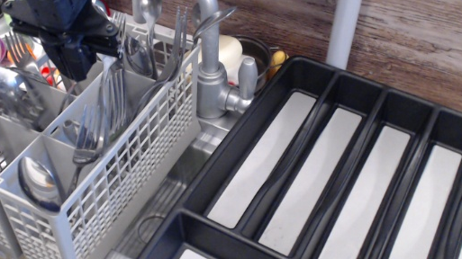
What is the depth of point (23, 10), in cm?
44.5
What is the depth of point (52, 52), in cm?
45.9
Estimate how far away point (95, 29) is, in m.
0.429
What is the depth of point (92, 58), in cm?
49.0
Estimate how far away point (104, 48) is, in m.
0.445
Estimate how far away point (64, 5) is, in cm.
41.7
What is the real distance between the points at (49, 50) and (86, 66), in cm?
3.8
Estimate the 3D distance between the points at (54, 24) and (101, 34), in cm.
3.8
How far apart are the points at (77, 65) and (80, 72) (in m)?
0.011
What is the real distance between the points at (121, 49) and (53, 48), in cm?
5.8
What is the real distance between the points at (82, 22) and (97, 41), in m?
0.021
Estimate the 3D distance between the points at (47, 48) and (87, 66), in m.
0.043
